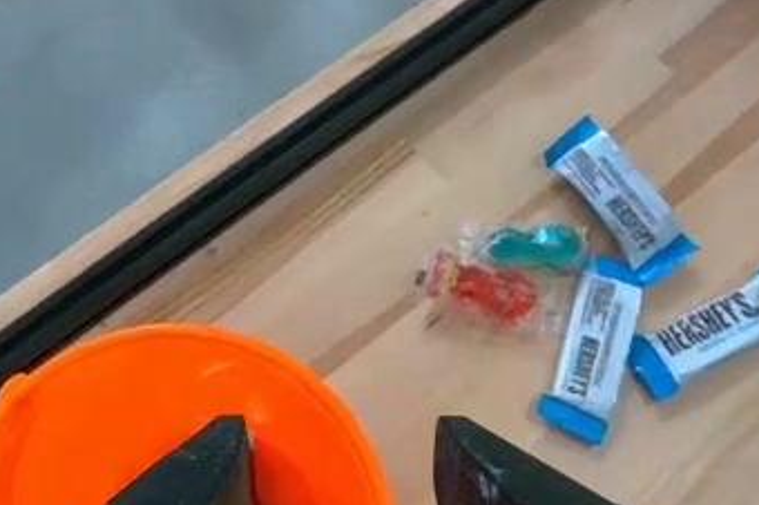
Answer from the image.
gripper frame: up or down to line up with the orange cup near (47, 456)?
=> Down.
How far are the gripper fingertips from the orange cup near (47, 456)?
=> About 19.0 centimetres.
